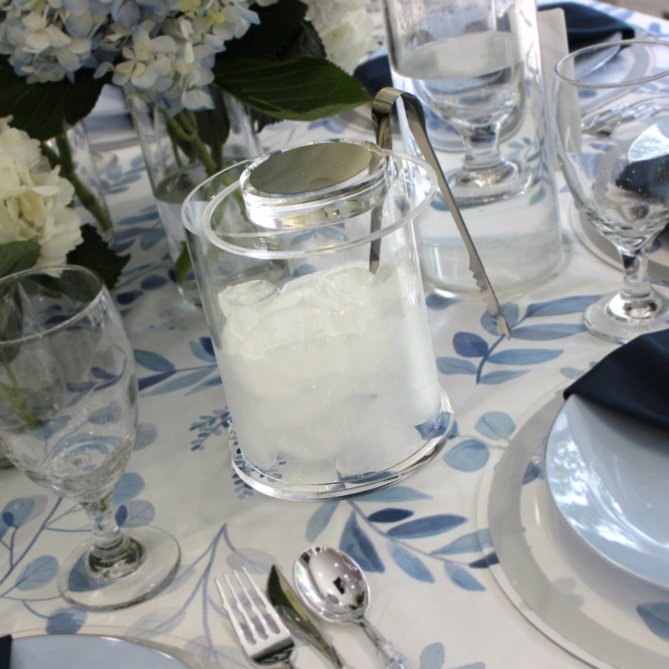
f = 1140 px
Check the length of the glass foot at (128, 583).

Roughly 70 millimeters at its longest.

The glass vase at (188, 163): how wide?

My estimate is 84 millimeters.

The glass foot at (128, 583) and the glass vase at (188, 163): which of them is farther from the lens?

That would be the glass vase.

Could you work out the distance between the glass foot at (128, 583) and the glass vase at (188, 163)?

Straight line: 357 millimeters.

